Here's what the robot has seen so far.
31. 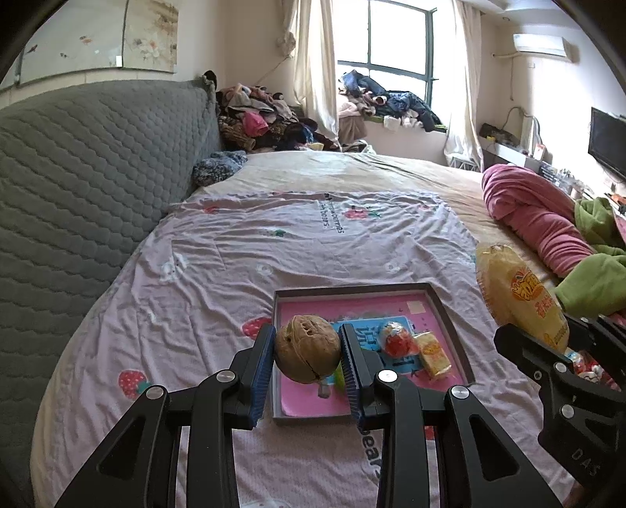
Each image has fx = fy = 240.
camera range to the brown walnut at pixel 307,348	10.1 cm
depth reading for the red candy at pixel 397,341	32.3 cm
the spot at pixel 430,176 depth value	112.0 cm
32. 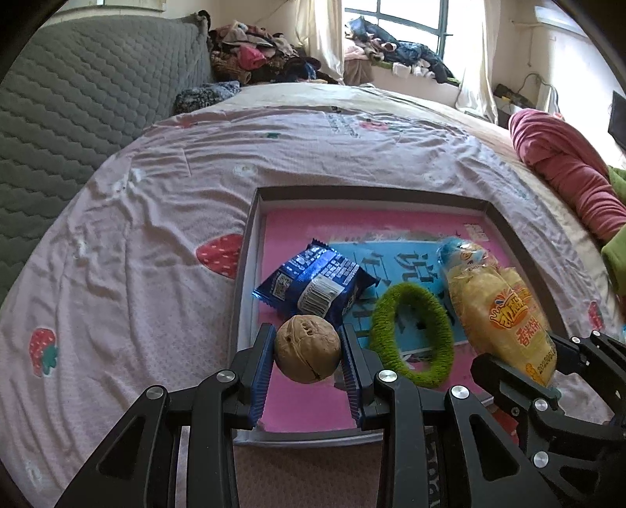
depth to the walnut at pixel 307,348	10.1 cm
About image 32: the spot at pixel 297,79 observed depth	122.2 cm
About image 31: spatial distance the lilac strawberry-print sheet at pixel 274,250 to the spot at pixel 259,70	231.1 cm
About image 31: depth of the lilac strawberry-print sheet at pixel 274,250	55.4 cm
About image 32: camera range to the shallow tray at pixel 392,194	25.2 cm
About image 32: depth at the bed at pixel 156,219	24.7 cm
